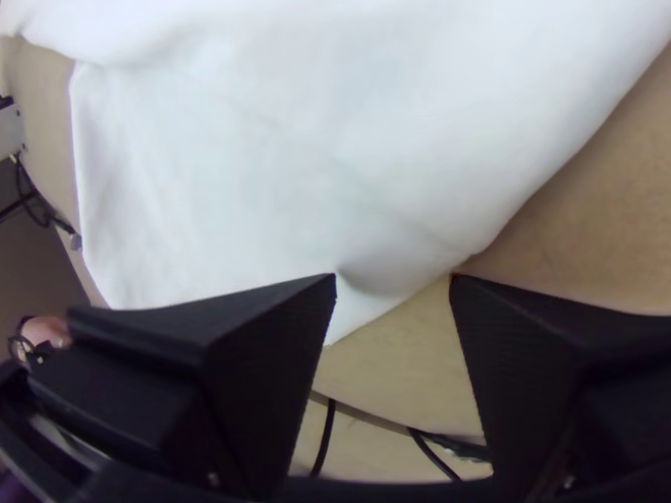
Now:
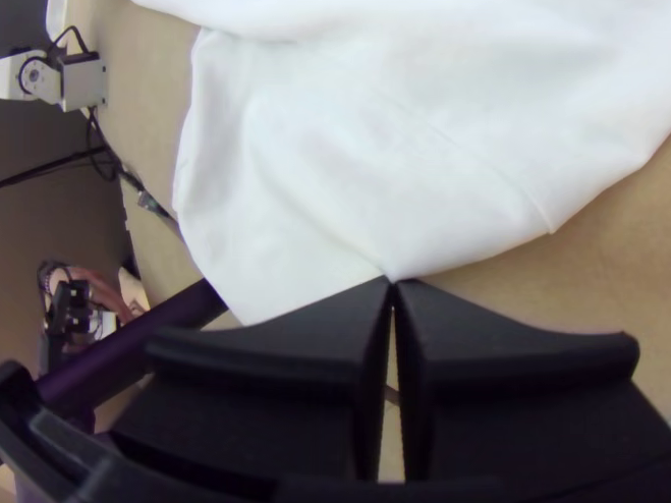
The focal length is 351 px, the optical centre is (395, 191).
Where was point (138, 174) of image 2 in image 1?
[66, 216]
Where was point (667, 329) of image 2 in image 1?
hidden
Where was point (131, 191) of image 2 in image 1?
[65, 236]
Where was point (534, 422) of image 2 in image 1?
on the gripper
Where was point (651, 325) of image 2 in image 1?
hidden
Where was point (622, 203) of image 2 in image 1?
[566, 193]
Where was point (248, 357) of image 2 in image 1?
on the gripper
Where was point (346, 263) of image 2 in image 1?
hidden
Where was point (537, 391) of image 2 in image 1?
on the gripper
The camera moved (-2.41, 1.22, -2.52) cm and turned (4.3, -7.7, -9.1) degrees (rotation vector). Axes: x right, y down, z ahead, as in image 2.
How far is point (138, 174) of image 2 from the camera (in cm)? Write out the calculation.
Same point in image 1: (66, 216)
Lens distortion: too large to triangulate
Depth ≈ 29.1 cm
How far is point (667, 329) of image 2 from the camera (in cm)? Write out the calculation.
Same point in image 1: hidden, so can't triangulate
Depth ≈ 11.5 cm
